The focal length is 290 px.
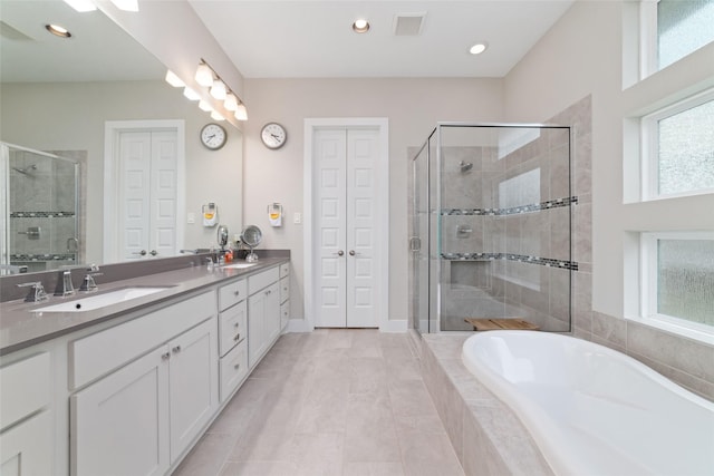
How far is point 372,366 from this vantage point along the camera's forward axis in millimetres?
2363

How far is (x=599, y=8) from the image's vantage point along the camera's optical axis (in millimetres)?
1772

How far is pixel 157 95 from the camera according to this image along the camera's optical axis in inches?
75.3

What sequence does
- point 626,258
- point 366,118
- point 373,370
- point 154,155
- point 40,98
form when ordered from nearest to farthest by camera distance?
1. point 40,98
2. point 626,258
3. point 154,155
4. point 373,370
5. point 366,118

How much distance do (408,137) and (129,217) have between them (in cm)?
260

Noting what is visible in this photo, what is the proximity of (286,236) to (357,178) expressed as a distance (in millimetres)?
1038

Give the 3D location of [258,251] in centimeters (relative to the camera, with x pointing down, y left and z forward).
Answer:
(15, 108, 314)

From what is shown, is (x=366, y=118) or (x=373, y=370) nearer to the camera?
(x=373, y=370)

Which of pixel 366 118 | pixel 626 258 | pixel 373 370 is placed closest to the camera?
pixel 626 258

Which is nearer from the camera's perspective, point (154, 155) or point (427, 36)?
point (154, 155)

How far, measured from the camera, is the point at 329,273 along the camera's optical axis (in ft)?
10.8

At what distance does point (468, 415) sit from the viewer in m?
1.18

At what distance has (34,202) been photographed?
1.19 meters

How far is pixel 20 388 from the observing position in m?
0.68

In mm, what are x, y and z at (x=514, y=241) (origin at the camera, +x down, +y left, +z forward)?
(30, -1435, 2598)

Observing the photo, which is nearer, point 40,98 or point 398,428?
point 40,98

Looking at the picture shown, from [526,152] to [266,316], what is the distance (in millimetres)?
2599

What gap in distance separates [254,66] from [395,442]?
3.40 meters

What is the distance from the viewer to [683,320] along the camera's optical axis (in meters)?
1.38

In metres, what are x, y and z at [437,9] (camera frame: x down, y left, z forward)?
(-1.74, -0.62, 2.18)

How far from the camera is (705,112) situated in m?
1.30

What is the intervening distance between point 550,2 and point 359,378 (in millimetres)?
3086

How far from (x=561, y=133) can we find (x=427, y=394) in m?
2.11
